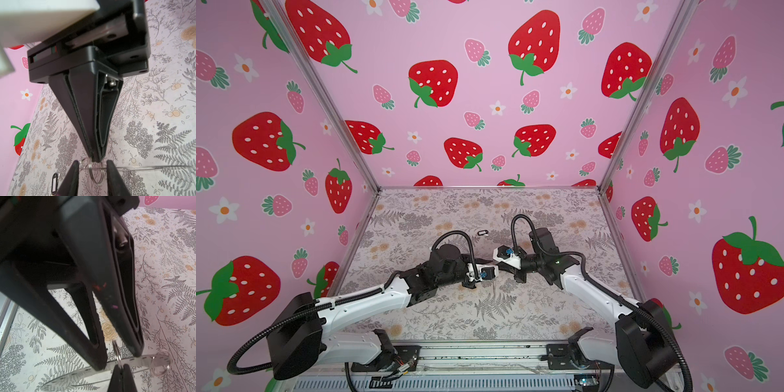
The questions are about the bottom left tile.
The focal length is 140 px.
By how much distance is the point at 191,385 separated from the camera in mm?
207

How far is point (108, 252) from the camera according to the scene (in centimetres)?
6.2

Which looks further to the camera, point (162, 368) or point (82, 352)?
point (162, 368)

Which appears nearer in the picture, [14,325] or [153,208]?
[14,325]

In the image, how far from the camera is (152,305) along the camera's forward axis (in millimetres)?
296

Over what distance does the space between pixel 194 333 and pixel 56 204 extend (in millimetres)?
310

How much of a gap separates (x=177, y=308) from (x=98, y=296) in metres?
0.286

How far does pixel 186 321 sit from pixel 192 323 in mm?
14

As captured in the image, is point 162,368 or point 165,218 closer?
point 162,368

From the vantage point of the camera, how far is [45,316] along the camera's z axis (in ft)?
0.272

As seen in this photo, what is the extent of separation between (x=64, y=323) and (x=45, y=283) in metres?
0.025

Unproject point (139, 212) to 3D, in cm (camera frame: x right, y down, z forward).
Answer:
(16.7, -30.4, 53.0)

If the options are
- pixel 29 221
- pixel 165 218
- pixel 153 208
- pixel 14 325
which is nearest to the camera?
pixel 29 221

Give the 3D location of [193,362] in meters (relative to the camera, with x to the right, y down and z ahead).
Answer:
(0.177, 0.119, 0.225)

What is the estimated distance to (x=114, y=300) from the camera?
69mm

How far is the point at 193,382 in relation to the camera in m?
0.209

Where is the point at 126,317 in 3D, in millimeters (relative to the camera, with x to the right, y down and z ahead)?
(16, 12, 75)

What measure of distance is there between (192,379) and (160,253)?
1.036 feet

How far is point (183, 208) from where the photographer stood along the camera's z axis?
1.977 ft

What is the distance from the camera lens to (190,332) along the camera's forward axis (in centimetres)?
25.5

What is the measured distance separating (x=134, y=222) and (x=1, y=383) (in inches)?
20.99

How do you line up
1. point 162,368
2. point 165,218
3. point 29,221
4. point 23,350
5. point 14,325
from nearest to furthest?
point 29,221 → point 162,368 → point 23,350 → point 14,325 → point 165,218

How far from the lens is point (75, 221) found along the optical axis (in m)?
0.059
